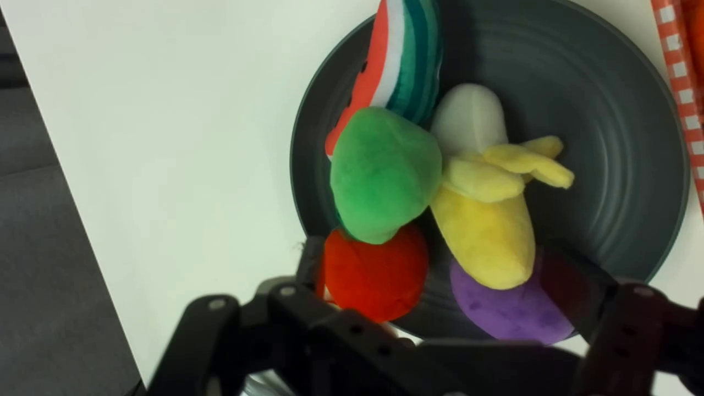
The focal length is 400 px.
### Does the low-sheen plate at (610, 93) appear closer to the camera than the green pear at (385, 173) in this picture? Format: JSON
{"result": false}

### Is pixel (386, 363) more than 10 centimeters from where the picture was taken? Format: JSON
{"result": false}

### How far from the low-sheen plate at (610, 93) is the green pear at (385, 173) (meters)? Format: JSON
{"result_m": 0.146}

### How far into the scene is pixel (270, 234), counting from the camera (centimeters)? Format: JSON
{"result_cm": 40.1}

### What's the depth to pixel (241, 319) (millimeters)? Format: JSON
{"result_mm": 110}

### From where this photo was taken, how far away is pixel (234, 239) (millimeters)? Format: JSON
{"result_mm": 422}

